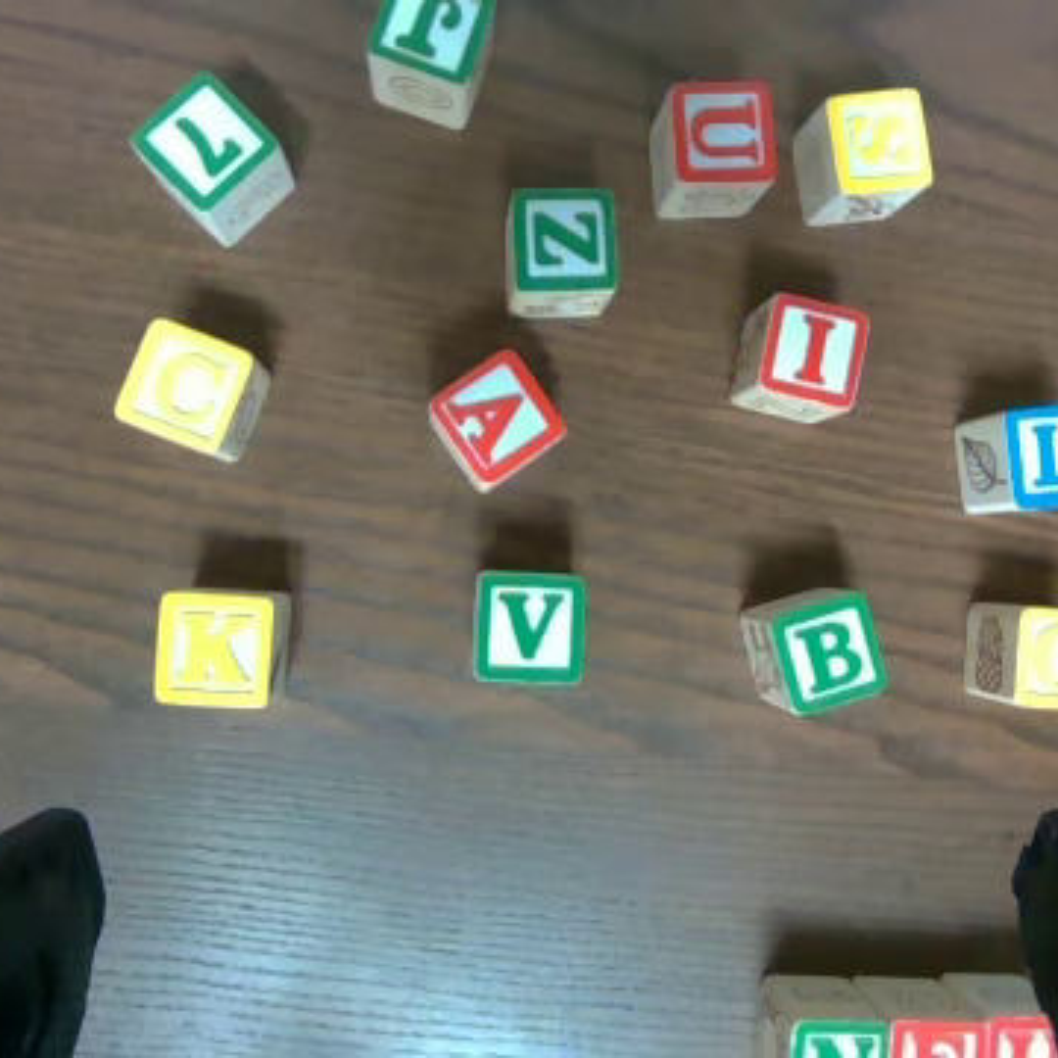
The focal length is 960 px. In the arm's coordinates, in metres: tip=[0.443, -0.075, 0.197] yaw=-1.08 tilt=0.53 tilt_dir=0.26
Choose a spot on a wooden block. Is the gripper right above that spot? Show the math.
Wooden block: at (195, 392)
Going straight down, the gripper lands at: (459, 678)
Error right in the image: about -0.074 m
Error up in the image: about 0.080 m
Image right, in the arm's axes = (cos(yaw), sin(yaw)) = (cos(-1.08), sin(-1.08)) = (0.471, -0.882)
Image up, in the arm's axes = (-sin(yaw), cos(yaw)) = (0.882, 0.471)
Move = error right * image right + error up * image up = -0.074 * (0.471, -0.882) + 0.080 * (0.882, 0.471) = (0.036, 0.103) m
Goal = tip + move = (0.443, -0.075) + (0.036, 0.103) = (0.479, 0.028) m
Distance to move = sqrt(0.036^2 + 0.103^2) = 0.109 m
Lined up (within 0.02 m)? 0.109 >= 0.02, so no
